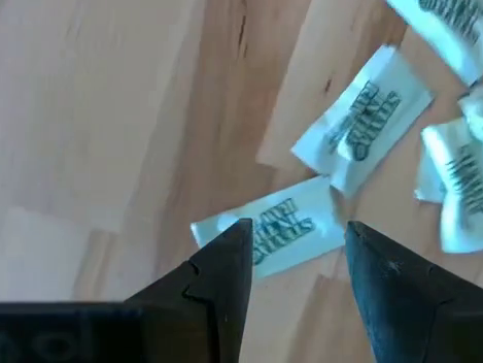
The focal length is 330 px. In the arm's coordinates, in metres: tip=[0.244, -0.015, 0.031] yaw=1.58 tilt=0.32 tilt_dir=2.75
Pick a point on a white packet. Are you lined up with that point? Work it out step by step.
White packet: pixel (298, 228)
Where the gripper would land: (286, 220)
Offset right in the picture: about 0.005 m
Offset up in the picture: about -0.004 m
Picture right, in the arm's axes = (cos(yaw), sin(yaw)) = (cos(1.58), sin(1.58)) = (-0.009, 1.000)
Picture up, in the arm's axes = (-sin(yaw), cos(yaw)) = (-1.000, -0.009)
Move = offset right * picture right + offset up * picture up = 0.005 * (-0.009, 1.000) + (-0.004) * (-1.000, -0.009) = (0.004, 0.005) m
New position = tip + move = (0.244, -0.015) + (0.004, 0.005) = (0.248, -0.010) m
Distance to move = sqrt(0.004^2 + 0.005^2) = 0.006 m
Lined up (within 0.02 m)? 0.006 < 0.02, so yes
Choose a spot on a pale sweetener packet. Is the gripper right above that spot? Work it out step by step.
Pale sweetener packet: pixel (346, 142)
Where the gripper would land: (286, 220)
Offset right in the picture: about 0.026 m
Offset up in the picture: about 0.034 m
Picture right, in the arm's axes = (cos(yaw), sin(yaw)) = (cos(1.58), sin(1.58)) = (-0.009, 1.000)
Picture up, in the arm's axes = (-sin(yaw), cos(yaw)) = (-1.000, -0.009)
Move = offset right * picture right + offset up * picture up = 0.026 * (-0.009, 1.000) + 0.034 * (-1.000, -0.009) = (-0.034, 0.026) m
New position = tip + move = (0.244, -0.015) + (-0.034, 0.026) = (0.210, 0.011) m
Distance to move = sqrt((-0.034)^2 + 0.026^2) = 0.043 m
Lined up (within 0.02 m)? 0.043 >= 0.02, so no
